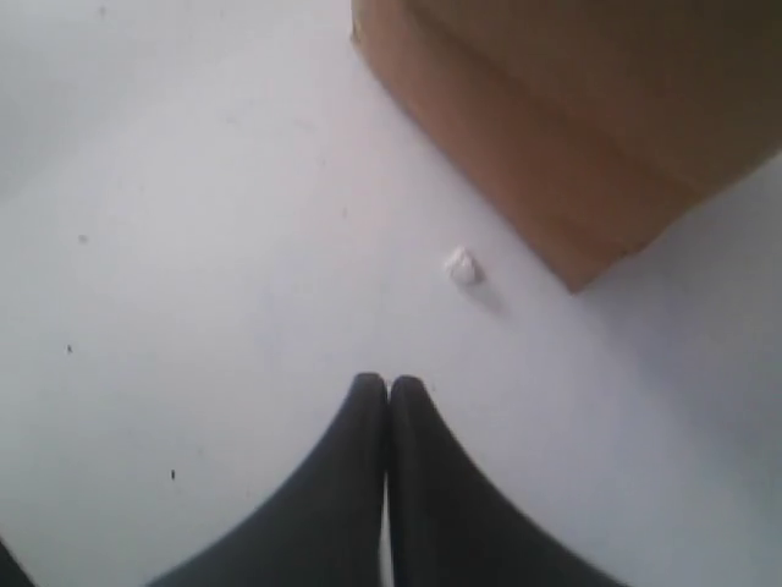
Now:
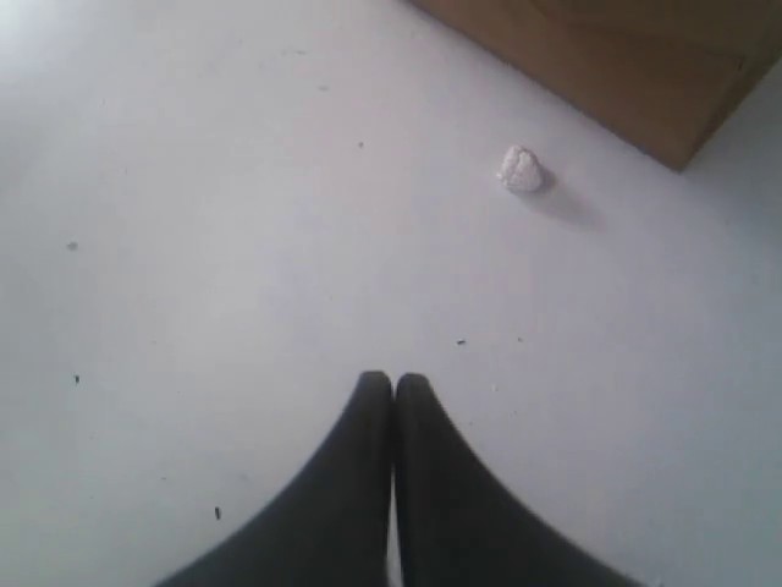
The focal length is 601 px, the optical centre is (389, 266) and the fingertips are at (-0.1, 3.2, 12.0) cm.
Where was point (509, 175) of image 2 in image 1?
[453, 269]
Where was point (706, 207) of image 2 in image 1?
[587, 326]
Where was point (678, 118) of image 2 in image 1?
[581, 263]
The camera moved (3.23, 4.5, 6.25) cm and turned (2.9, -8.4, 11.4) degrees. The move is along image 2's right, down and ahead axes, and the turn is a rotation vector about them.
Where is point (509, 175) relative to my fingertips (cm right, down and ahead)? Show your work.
Match in image 1: (453, 269)
Lens distortion: small
Without the rotation = (453, 269) rotated by (-2.9, 8.4, -11.4) degrees = (546, 278)
Parallax in y = 278 - 175 = 103 px
Pixels from centre = 278 - 266 = 12 px
Depth = (focal length × move down - pixels from centre × move ahead) / parallax = (601 × 4.5 - 12 × 6.25) / 103 = (2704.5 - 75) / 103 = 2629.5 / 103 = 25.5 cm
Right of the camera = (x - centre x) × depth / focal length = (509 - 389) × 25.5 / 601 = 5.1 cm
Down from the camera = (y - centre y) × depth / focal length = (175 - 266) × 25.5 / 601 = -3.9 cm
From the fingertips = (right, down, depth) - fingertips = (5.1, -3.9, 25.5) - (-0.1, 3.2, 12.0) = (5.2, -7.1, 13.5) cm
Between the fingers? no
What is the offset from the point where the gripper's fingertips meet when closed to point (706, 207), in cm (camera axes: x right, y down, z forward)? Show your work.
Match in image 1: (587, 326)
Lens distortion: small
Without the rotation = (587, 326) rotated by (-2.9, 8.4, -11.4) degrees = (703, 309)
Parallax in y = 309 - 207 = 102 px
Pixels from centre = 309 - 266 = 43 px
Depth = (focal length × move down - pixels from centre × move ahead) / parallax = (601 × 4.5 - 43 × 6.25) / 102 = (2704.5 - 268.75) / 102 = 2435.75 / 102 = 23.9 cm
Right of the camera ≈ 12.5 cm
Down from the camera ≈ -2.3 cm
From the fingertips = (right, down, depth) - fingertips = (12.5, -2.3, 23.9) - (-0.1, 3.2, 12.0) = (12.6, -5.5, 11.9) cm
Between the fingers? no
